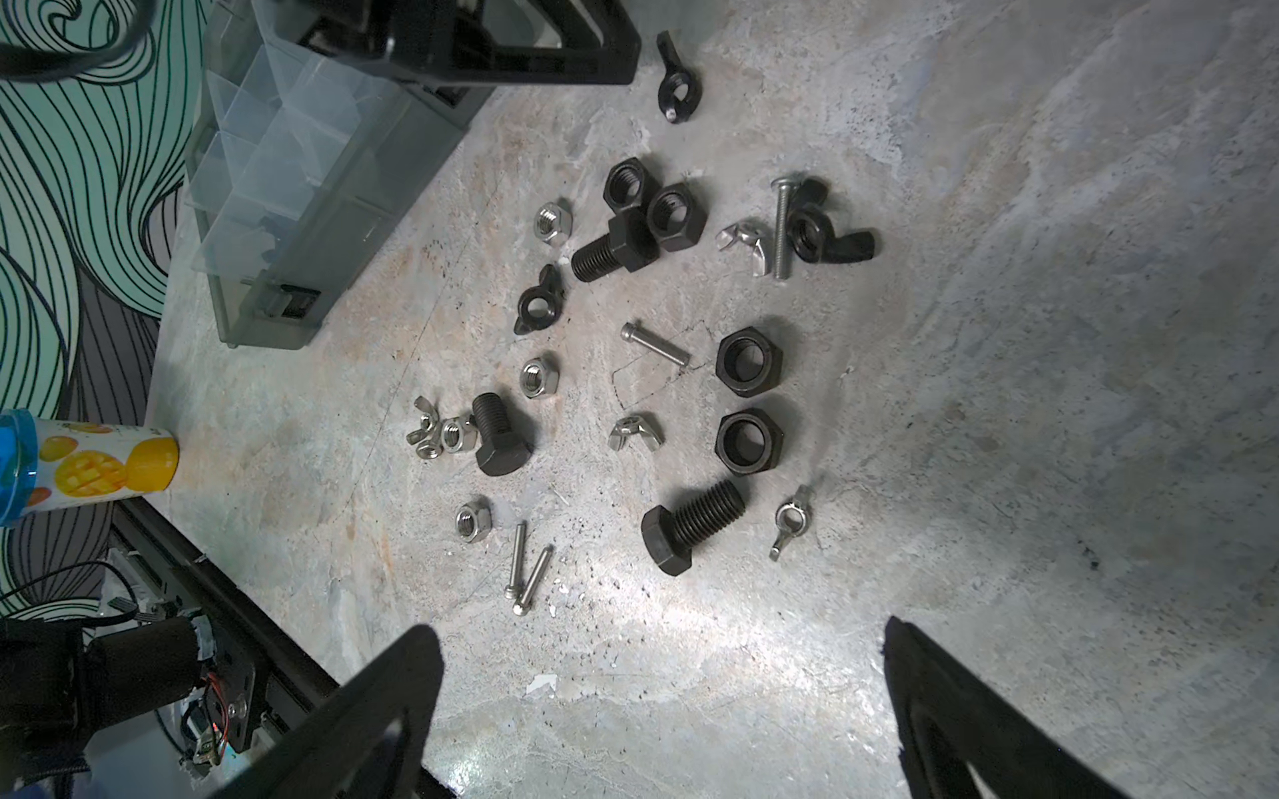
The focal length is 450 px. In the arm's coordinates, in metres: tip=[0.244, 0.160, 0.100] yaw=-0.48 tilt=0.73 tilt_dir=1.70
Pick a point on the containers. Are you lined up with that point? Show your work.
Containers: at (278, 181)
Spot straight below the gripper: (761, 558)
Offset right in the image ≈ -0.316 m
Offset up in the image ≈ 0.209 m
Image right, in the arm's axes = (cos(yaw), sin(yaw)) = (cos(-0.48), sin(-0.48)) = (0.887, -0.462)
Image up, in the arm's axes = (-sin(yaw), cos(yaw)) = (0.462, 0.887)
Move = offset right * image right + offset up * image up = -0.316 * (0.887, -0.462) + 0.209 * (0.462, 0.887) = (-0.184, 0.331) m
Target = tip + move = (0.244, 0.160) + (-0.184, 0.331) = (0.060, 0.491) m
Length of the move = sqrt((-0.184)^2 + 0.331^2) = 0.379 m
Lined up (within 0.02 m)? 0.379 >= 0.02, so no
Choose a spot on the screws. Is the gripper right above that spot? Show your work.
Screws: at (691, 531)
Spot straight below the gripper: (761, 558)
Offset right in the image ≈ -0.023 m
Offset up in the image ≈ 0.010 m
Image right, in the arm's axes = (cos(yaw), sin(yaw)) = (cos(-0.48), sin(-0.48)) = (0.887, -0.462)
Image up, in the arm's axes = (-sin(yaw), cos(yaw)) = (0.462, 0.887)
Move = offset right * image right + offset up * image up = -0.023 * (0.887, -0.462) + 0.010 * (0.462, 0.887) = (-0.016, 0.019) m
Target = tip + move = (0.244, 0.160) + (-0.016, 0.019) = (0.228, 0.179) m
Length of the move = sqrt((-0.016)^2 + 0.019^2) = 0.025 m
Lined up (within 0.02 m)? 0.025 >= 0.02, so no
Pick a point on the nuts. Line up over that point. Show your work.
Nuts: at (747, 361)
Spot straight below the gripper: (761, 558)
Offset right in the image ≈ -0.003 m
Offset up in the image ≈ 0.075 m
Image right, in the arm's axes = (cos(yaw), sin(yaw)) = (cos(-0.48), sin(-0.48)) = (0.887, -0.462)
Image up, in the arm's axes = (-sin(yaw), cos(yaw)) = (0.462, 0.887)
Move = offset right * image right + offset up * image up = -0.003 * (0.887, -0.462) + 0.075 * (0.462, 0.887) = (0.032, 0.068) m
Target = tip + move = (0.244, 0.160) + (0.032, 0.068) = (0.276, 0.228) m
Length of the move = sqrt(0.032^2 + 0.068^2) = 0.075 m
Lined up already (within 0.02 m)? 0.075 >= 0.02, so no
